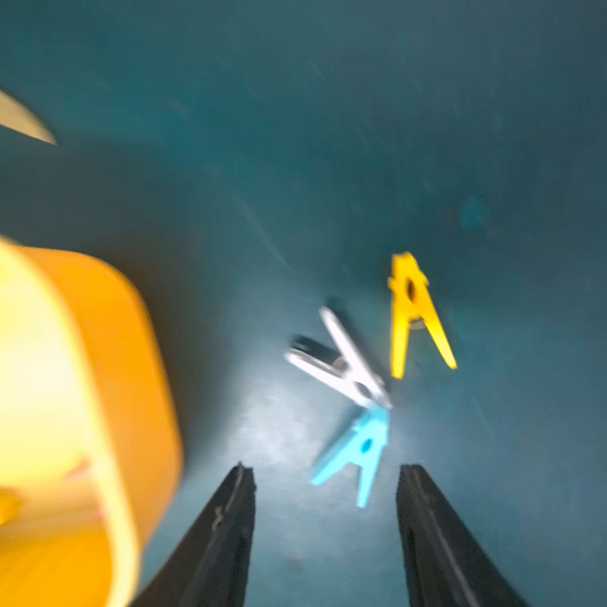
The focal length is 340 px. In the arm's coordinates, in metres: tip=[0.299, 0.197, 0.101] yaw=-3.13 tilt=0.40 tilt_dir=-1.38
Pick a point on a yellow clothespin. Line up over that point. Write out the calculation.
Yellow clothespin: at (407, 283)
Spot straight below the gripper: (335, 389)
Gap right in the image ~ 0.036 m
Gap up in the image ~ 0.054 m
Image right, in the arm's axes = (cos(yaw), sin(yaw)) = (cos(-3.13), sin(-3.13)) = (-1.000, -0.012)
Image up, in the arm's axes = (-sin(yaw), cos(yaw)) = (0.012, -1.000)
Move = gap right * image right + gap up * image up = 0.036 * (-1.000, -0.012) + 0.054 * (0.012, -1.000) = (-0.035, -0.054) m
New position = tip + move = (0.299, 0.197) + (-0.035, -0.054) = (0.264, 0.143) m
Length of the move = sqrt((-0.035)**2 + (-0.054)**2) = 0.064 m
Lined up already (within 0.02 m)? 0.064 >= 0.02, so no
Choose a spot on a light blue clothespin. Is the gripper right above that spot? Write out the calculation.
Light blue clothespin: at (356, 447)
Spot straight below the gripper: (335, 389)
Gap right in the image ~ 0.012 m
Gap up in the image ~ -0.026 m
Image right, in the arm's axes = (cos(yaw), sin(yaw)) = (cos(-3.13), sin(-3.13)) = (-1.000, -0.012)
Image up, in the arm's axes = (-sin(yaw), cos(yaw)) = (0.012, -1.000)
Move = gap right * image right + gap up * image up = 0.012 * (-1.000, -0.012) + (-0.026) * (0.012, -1.000) = (-0.012, 0.026) m
New position = tip + move = (0.299, 0.197) + (-0.012, 0.026) = (0.287, 0.223) m
Length of the move = sqrt((-0.012)**2 + 0.026**2) = 0.029 m
Lined up (within 0.02 m)? 0.029 >= 0.02, so no
